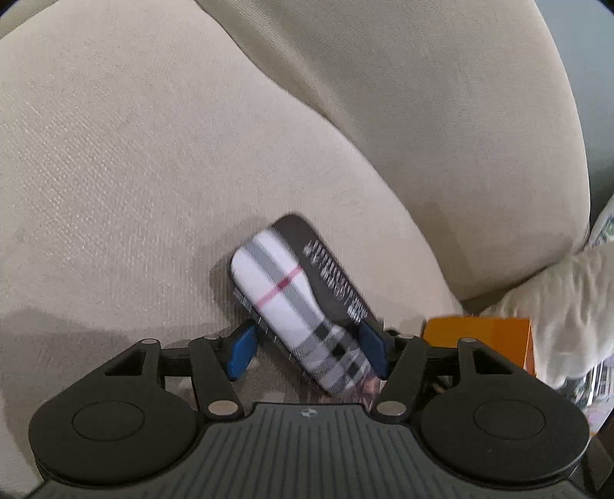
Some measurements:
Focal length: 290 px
The real-world distance between pixel (x=105, y=131) and pixel (x=345, y=212) is approximately 17.6 cm.
The camera sees pixel (x=78, y=274) at a depth of 9.4 cm.
Pixel (x=345, y=212) appears at a camera distance of 22.4 cm.
The nearer to the camera, of pixel (x=306, y=117) and pixel (x=142, y=156), is pixel (x=142, y=156).
